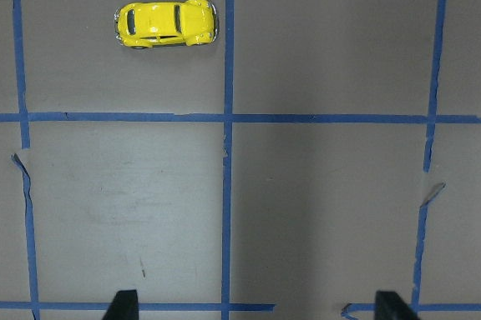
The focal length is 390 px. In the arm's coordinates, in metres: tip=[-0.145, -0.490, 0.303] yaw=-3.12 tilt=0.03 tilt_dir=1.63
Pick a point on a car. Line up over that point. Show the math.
Car: at (189, 22)
Spot straight below the gripper: (233, 173)
Gap right in the image ≈ -0.047 m
Gap up in the image ≈ 0.170 m
Image right, in the arm's axes = (cos(yaw), sin(yaw)) = (cos(-3.12), sin(-3.12)) = (-1.000, -0.022)
Image up, in the arm's axes = (-sin(yaw), cos(yaw)) = (0.022, -1.000)
Move = gap right × image right + gap up × image up = -0.047 × (-1.000, -0.022) + 0.170 × (0.022, -1.000) = (0.051, -0.169) m
New position = tip + move = (-0.145, -0.490) + (0.051, -0.169) = (-0.094, -0.659) m
Distance to move = √(0.051² + (-0.169)²) = 0.177 m
Lined up before moving (within 0.02 m)? 0.177 ≥ 0.02, so no
